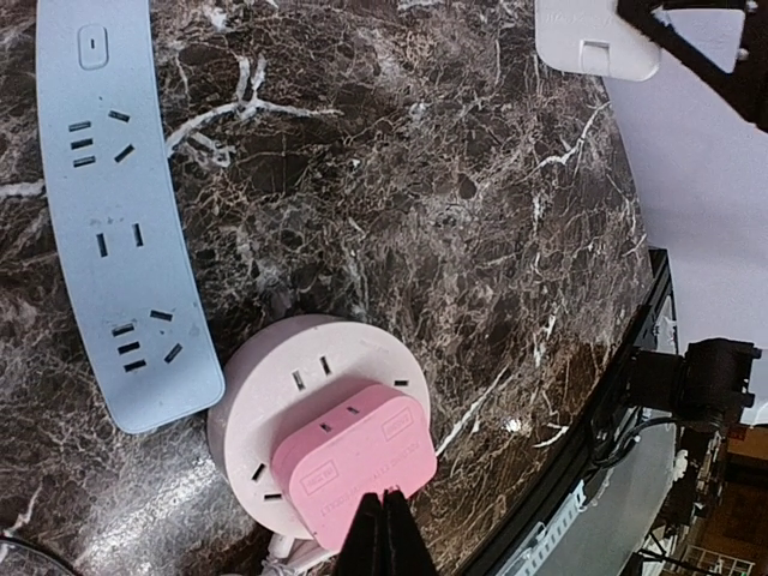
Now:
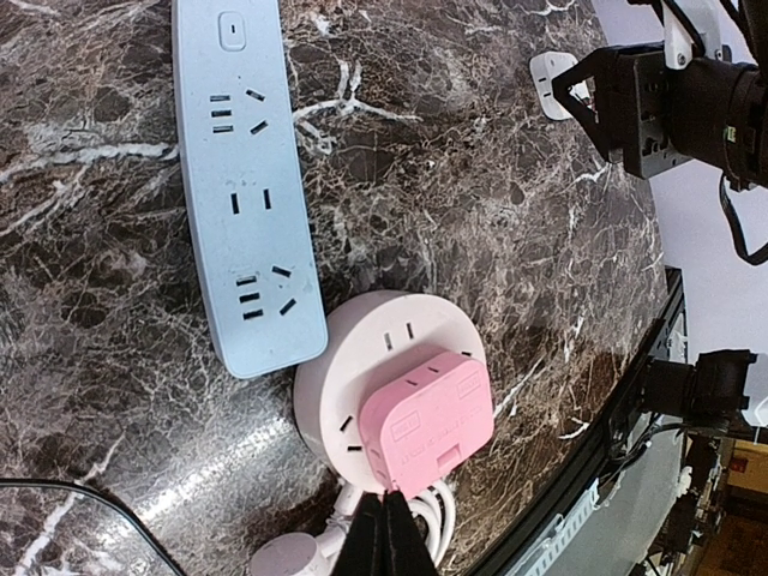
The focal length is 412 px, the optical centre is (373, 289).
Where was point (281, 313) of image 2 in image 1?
[166, 361]
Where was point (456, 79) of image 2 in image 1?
[386, 62]
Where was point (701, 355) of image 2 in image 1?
[691, 345]
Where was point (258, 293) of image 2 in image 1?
[138, 342]
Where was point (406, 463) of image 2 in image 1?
[326, 514]
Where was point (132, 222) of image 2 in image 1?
[18, 269]
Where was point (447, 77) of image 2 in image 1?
[374, 61]
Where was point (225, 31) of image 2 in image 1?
[84, 48]
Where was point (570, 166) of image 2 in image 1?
[533, 149]
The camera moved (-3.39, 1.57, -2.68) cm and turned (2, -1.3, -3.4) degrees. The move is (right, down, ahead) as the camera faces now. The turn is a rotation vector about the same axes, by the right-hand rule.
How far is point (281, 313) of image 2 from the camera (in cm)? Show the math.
In image 1: (166, 361)
Lens distortion: too large to triangulate
Depth ≈ 15.4 cm
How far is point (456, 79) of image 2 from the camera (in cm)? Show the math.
In image 1: (386, 62)
Lens distortion: too large to triangulate
Depth ≈ 23.7 cm
